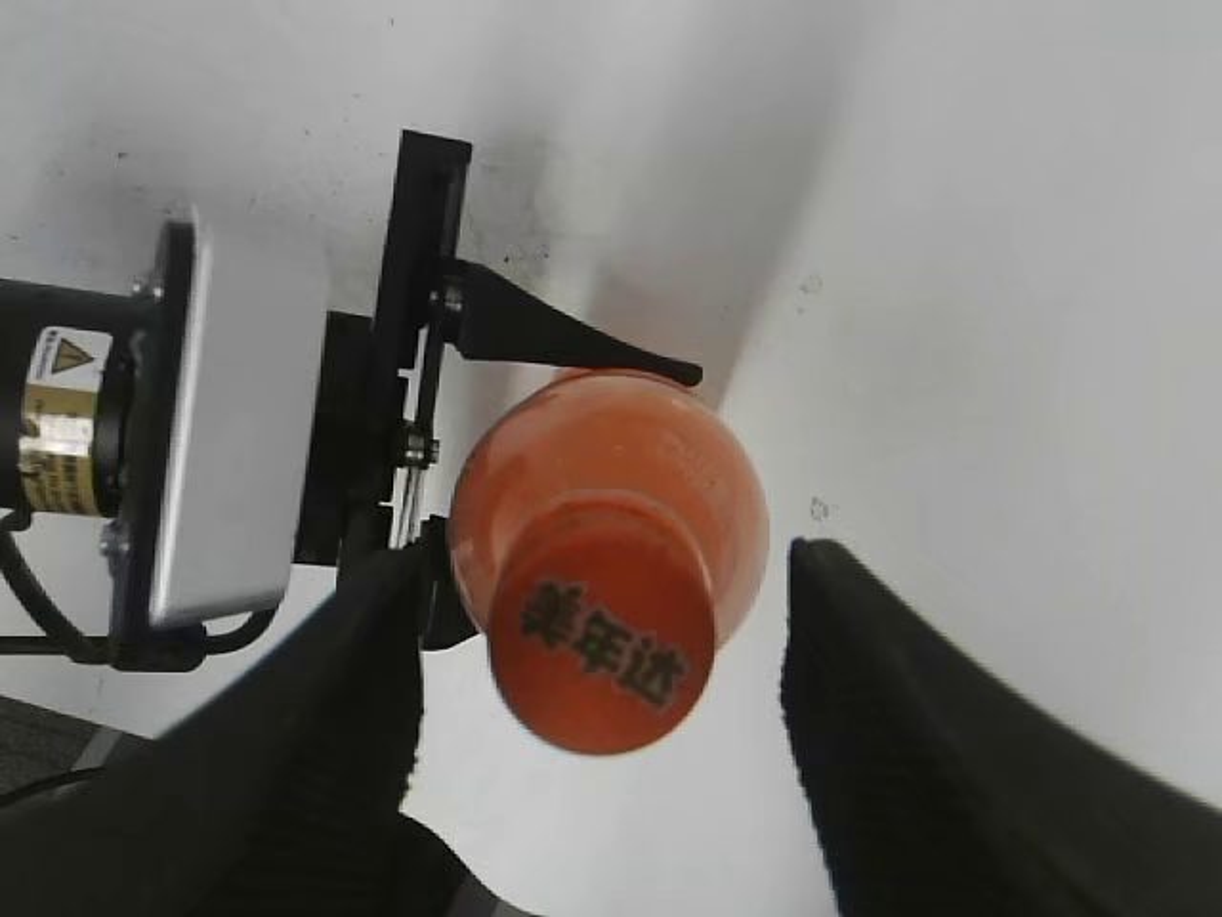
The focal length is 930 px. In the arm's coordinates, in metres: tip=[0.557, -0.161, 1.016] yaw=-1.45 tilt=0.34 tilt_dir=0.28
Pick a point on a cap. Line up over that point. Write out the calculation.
Cap: pixel (602, 640)
Going straight down, the gripper lands at: (606, 620)
Offset right in the image ≈ 0.000 m
Offset up in the image ≈ 0.002 m
Image right, in the arm's axes = (cos(yaw), sin(yaw)) = (cos(-1.45), sin(-1.45)) = (0.121, -0.993)
Image up, in the arm's axes = (-sin(yaw), cos(yaw)) = (0.993, 0.121)
Move = offset right · image right + offset up · image up = 0.000 · (0.121, -0.993) + 0.002 · (0.993, 0.121) = (0.002, 0.000) m
Target = tip + move = (0.557, -0.161) + (0.002, 0.000) = (0.559, -0.161) m
Distance to move = √(0.002² + 0.000²) = 0.002 m
Lined up already (within 0.02 m)? 0.002 < 0.02, so yes
